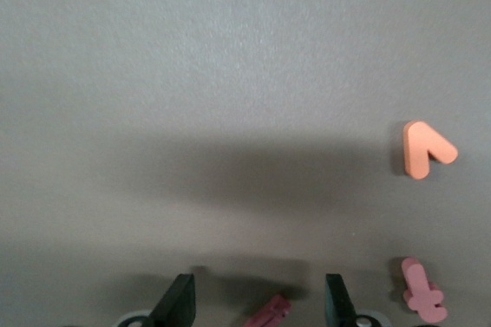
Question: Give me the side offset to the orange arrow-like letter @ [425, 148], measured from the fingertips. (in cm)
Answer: Right 7cm.

